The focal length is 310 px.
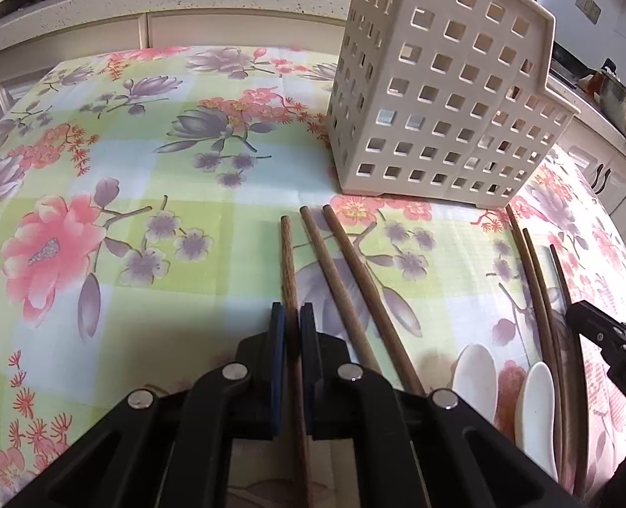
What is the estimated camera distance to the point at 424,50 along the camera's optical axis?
10.5 cm

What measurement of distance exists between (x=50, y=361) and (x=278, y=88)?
0.27m

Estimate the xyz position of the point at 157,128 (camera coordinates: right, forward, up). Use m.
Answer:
(-0.114, 0.192, 0.093)

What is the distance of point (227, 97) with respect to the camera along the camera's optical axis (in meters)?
0.23

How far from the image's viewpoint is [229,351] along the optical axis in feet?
0.39

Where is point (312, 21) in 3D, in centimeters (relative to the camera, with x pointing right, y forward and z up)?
(0.5, 28.2, 27.1)

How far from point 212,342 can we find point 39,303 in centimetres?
9.6

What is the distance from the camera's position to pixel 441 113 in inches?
5.31

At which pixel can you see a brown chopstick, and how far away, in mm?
(285, 259), 149 mm

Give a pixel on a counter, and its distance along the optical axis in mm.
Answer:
(146, 7), 222 mm

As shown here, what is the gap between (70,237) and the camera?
0.13 m

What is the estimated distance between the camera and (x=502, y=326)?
15.3 cm

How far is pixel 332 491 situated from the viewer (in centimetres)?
9.4

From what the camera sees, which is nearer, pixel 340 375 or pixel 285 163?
pixel 340 375

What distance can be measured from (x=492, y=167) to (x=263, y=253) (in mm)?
156

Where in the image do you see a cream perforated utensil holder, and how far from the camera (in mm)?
[438,106], 131 mm

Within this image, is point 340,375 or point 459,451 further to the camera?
point 340,375

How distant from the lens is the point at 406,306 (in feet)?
0.49

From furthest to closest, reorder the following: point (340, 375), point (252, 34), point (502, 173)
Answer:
point (252, 34)
point (502, 173)
point (340, 375)

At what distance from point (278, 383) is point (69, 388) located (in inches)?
3.95
